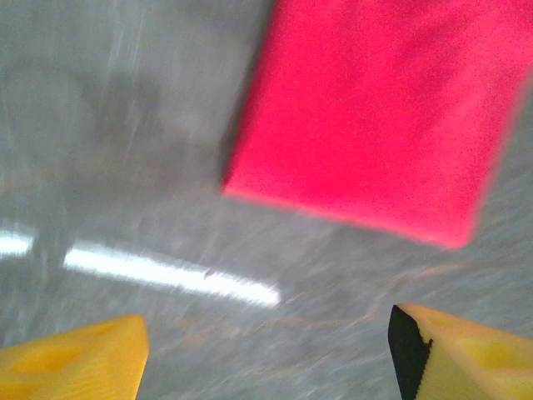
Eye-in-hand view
estimated depth of the red cloth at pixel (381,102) ... 197 mm
left/right shift for the red cloth ... Right: 69 mm
tool-frame up/down offset to the red cloth ... Up: 40 mm
